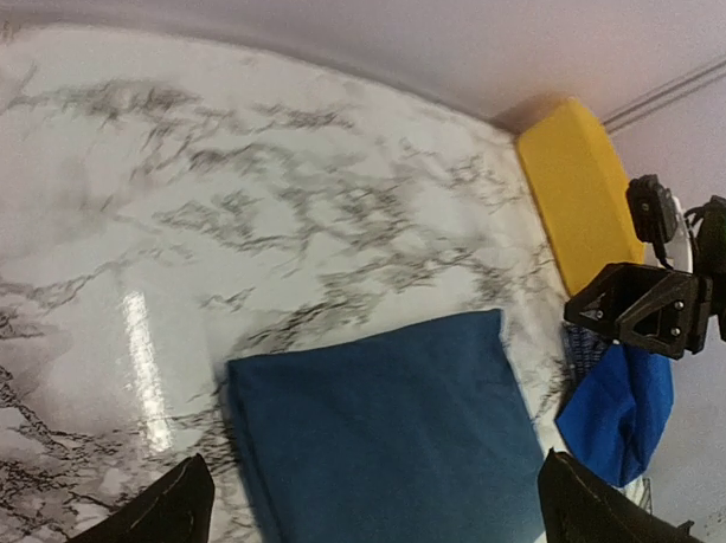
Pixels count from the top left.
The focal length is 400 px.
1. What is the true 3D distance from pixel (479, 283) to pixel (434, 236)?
around 7.1 centimetres
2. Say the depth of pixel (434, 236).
around 36.5 centimetres
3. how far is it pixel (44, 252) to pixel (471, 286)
around 34.7 centimetres
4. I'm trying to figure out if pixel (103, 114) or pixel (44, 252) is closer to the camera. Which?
pixel (44, 252)
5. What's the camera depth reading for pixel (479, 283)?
around 38.7 centimetres
